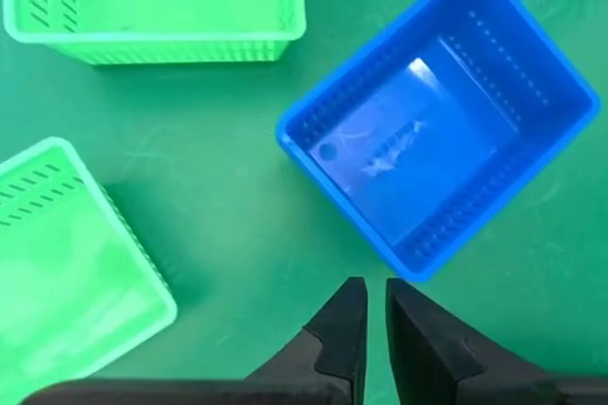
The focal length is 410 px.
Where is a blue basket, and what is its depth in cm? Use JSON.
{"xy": [423, 133], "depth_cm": 27.5}
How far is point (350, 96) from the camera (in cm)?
24.7
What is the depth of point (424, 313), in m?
0.08
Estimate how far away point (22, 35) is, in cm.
20.6
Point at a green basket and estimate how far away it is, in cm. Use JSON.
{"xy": [222, 37], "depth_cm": 21.9}
